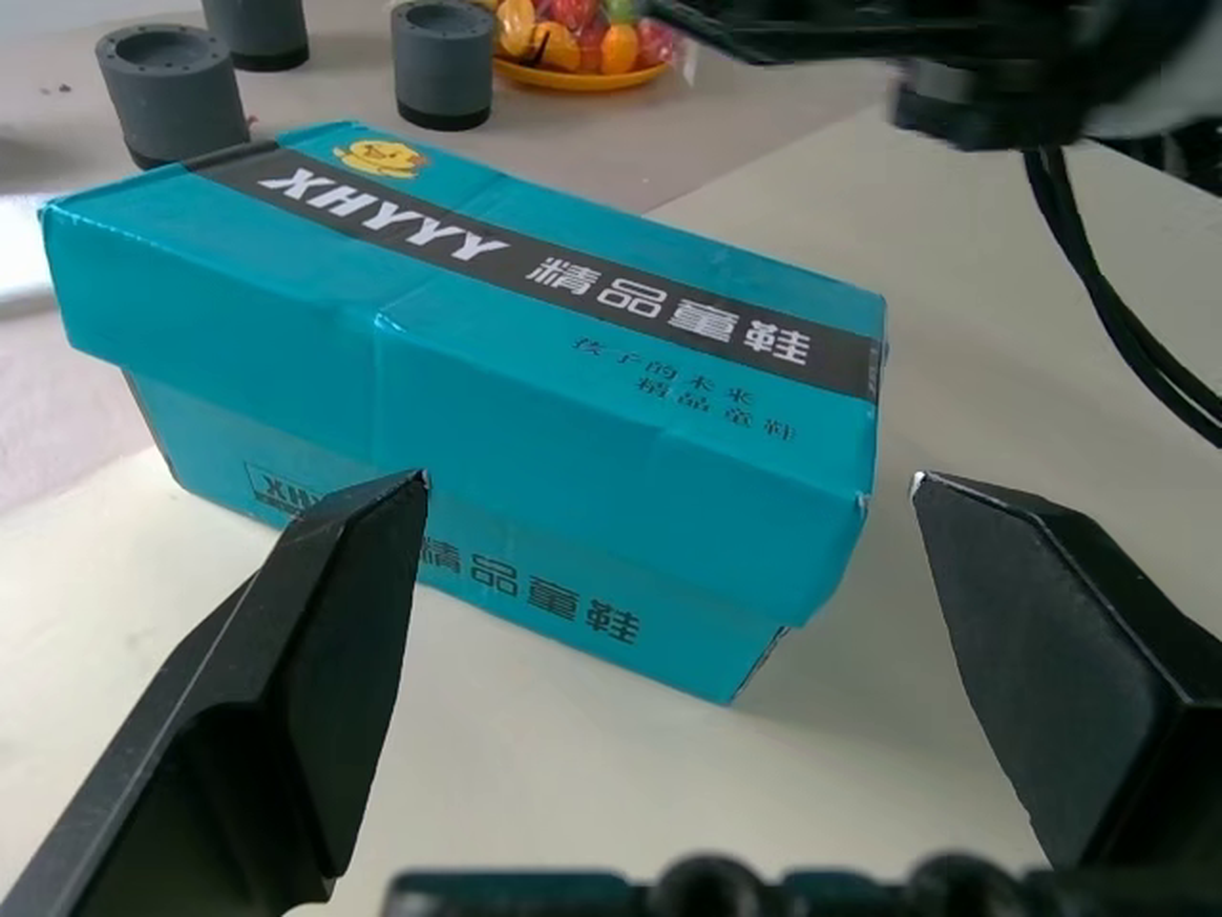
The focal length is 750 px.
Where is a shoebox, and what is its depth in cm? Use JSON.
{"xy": [634, 402], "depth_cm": 16.5}
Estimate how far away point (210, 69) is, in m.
0.332
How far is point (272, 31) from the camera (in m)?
0.417
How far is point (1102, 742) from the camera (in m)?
0.066
